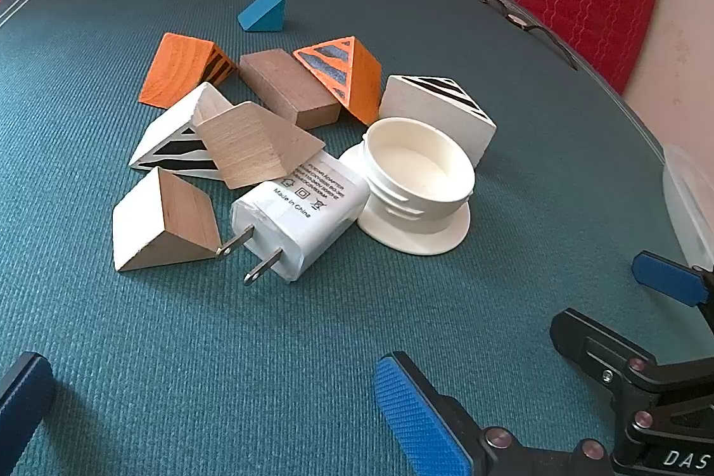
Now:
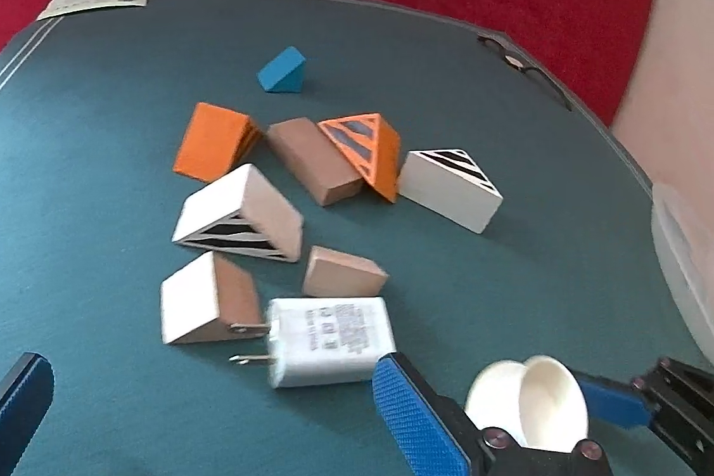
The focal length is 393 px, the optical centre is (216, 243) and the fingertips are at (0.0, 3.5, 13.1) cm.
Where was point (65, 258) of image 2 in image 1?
[18, 188]
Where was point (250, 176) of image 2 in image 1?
[206, 92]
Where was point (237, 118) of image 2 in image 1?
[203, 45]
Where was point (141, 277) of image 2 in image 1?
[92, 203]
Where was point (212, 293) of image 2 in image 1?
[157, 205]
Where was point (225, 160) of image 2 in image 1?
[188, 86]
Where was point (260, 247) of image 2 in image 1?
[216, 168]
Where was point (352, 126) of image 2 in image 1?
[327, 51]
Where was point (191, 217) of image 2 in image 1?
[147, 141]
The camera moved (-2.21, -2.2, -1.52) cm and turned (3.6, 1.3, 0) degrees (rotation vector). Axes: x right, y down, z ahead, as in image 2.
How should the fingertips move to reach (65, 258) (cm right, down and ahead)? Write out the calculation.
In image 1: (18, 188)
Lens distortion: too large to triangulate
Depth by eye ≈ 17.4 cm
Right of the camera ≈ -7.0 cm
Down from the camera ≈ 0.7 cm
Offset = (right, down, depth) - fingertips = (-7.0, 0.7, 17.4) - (0.0, 3.5, 13.1) = (-7.0, -2.8, 4.3) cm
Between the fingers? no
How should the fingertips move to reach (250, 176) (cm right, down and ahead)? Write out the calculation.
In image 1: (206, 92)
Lens distortion: too large to triangulate
Depth by eye ≈ 16.8 cm
Right of the camera = (x - centre x) × depth / focal length = (250 - 216) × 16.8 / 393 = 1.5 cm
Down from the camera = (y - centre y) × depth / focal length = (176 - 243) × 16.8 / 393 = -2.9 cm
Offset = (right, down, depth) - fingertips = (1.5, -2.9, 16.8) - (0.0, 3.5, 13.1) = (1.5, -6.4, 3.7) cm
Between the fingers? no
